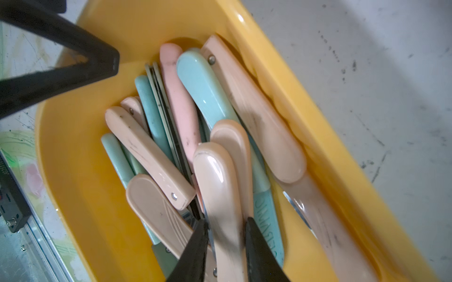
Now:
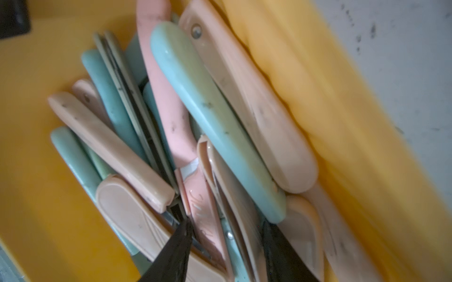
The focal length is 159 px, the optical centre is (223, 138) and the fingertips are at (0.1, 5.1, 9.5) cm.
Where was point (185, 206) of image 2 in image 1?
[200, 203]
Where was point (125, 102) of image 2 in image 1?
[162, 116]
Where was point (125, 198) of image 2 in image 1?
[154, 192]
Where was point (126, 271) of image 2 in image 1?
[146, 258]
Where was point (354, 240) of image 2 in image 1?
[346, 233]
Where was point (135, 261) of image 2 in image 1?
[154, 250]
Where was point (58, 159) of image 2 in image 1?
[104, 159]
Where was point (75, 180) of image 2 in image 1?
[117, 176]
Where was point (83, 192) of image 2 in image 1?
[121, 185]
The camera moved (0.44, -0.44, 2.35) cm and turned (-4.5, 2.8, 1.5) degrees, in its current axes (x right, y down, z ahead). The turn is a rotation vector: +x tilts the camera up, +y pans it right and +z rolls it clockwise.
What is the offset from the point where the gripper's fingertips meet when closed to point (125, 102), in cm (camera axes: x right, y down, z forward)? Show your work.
Match in image 1: (162, 116)
Lens distortion: small
With the camera's turn undone = (162, 116) rotated by (4.5, -2.8, -1.5) degrees = (151, 104)
Disparity in x = 151 - 125 = 26 px
Pixels from centre = 151 - 223 = -72 px
Depth = (focal length · move right - pixels from centre · move ahead) / disparity = (159 · 0.44 - (-72) · 2.35) / 26 = (69.96 - (-169.2)) / 26 = 239.16 / 26 = 9.2 cm
Right of the camera = (x - centre x) · depth / focal length = (125 - 223) · 9.2 / 159 = -5.7 cm
Down from the camera = (y - centre y) · depth / focal length = (102 - 138) · 9.2 / 159 = -2.1 cm
Offset = (right, down, depth) - fingertips = (-5.7, -2.1, 9.2) - (0.1, 5.1, 9.5) = (-5.8, -7.2, -0.3) cm
Between the fingers? no
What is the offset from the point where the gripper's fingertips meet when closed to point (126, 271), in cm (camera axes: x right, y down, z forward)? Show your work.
Match in image 1: (146, 258)
Lens distortion: small
With the camera's turn undone = (146, 258) rotated by (4.5, -2.8, -1.5) degrees = (144, 244)
Disparity in y = 244 - 271 = -27 px
Pixels from centre = 244 - 138 = 106 px
Depth = (focal length · move down - pixels from centre · move ahead) / disparity = (159 · (-0.44) - 106 · 2.35) / (-27) = (-69.96 - 249.1) / (-27) = -319.06 / (-27) = 11.8 cm
Right of the camera ≈ -7.3 cm
Down from the camera ≈ 9.3 cm
Offset = (right, down, depth) - fingertips = (-7.3, 9.3, 11.8) - (0.1, 5.1, 9.5) = (-7.4, 4.2, 2.3) cm
Between the fingers? no
